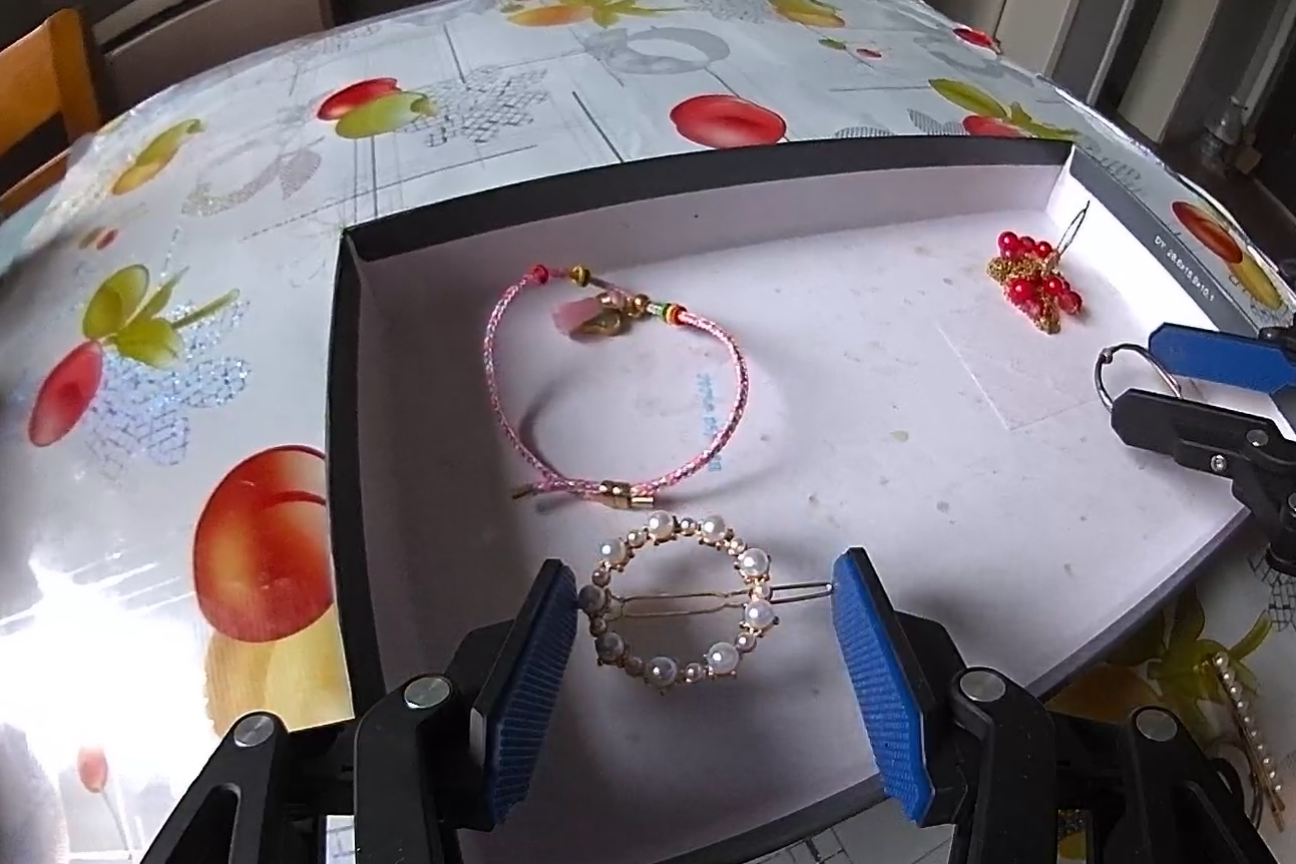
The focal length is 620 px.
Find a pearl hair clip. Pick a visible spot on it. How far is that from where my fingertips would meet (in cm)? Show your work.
Where the fingertips would meet: pixel (707, 581), depth ≈ 13.1 cm
Pearl hair clip: pixel (755, 595), depth ≈ 12.9 cm
Forward = object depth − fingertip depth = 12.9 − 13.1 = -0.2 cm
Right of the fingertips ≈ 1.0 cm
Down from the fingertips ≈ 0.3 cm
Straight-line distance = √(forward² + right² + down²) = √((-0.2)² + 1.0² + 0.3²) = 1.1 cm
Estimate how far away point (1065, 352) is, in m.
0.197
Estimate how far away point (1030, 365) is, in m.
0.191
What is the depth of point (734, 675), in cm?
12.7
